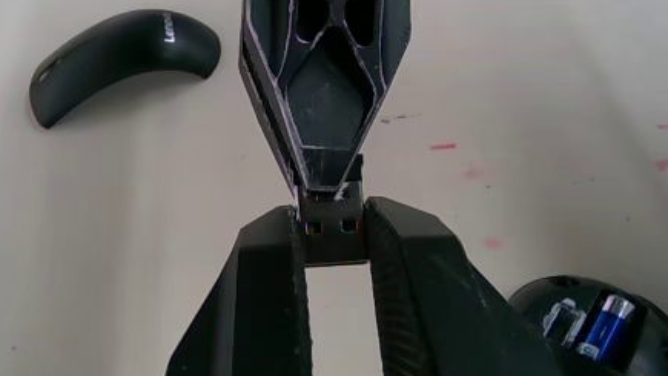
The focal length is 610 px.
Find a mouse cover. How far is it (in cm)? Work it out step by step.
Pixel: (123, 62)
Opposite edges: (29, 88), (212, 30)
Size in the image = sqrt((212 - 29)^2 + (88 - 30)^2) = 192 px
Real size: about 10.9 cm
Depth = focal length * real size / size in the image = 610 * 10.9 / 192 = 34.6 cm
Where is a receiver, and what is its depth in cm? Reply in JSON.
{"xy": [332, 220], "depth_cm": 10.1}
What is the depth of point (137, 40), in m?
0.328
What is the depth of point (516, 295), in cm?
22.9
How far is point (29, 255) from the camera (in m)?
0.290
